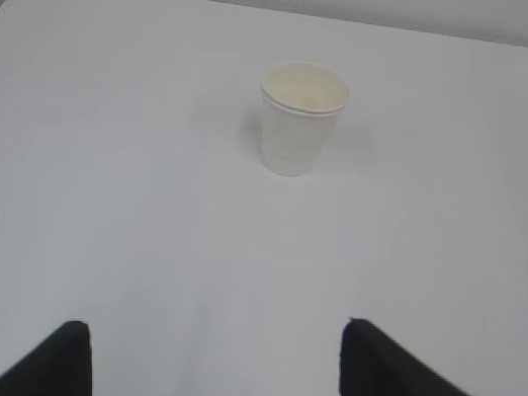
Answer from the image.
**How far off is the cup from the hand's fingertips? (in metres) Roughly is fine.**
0.39

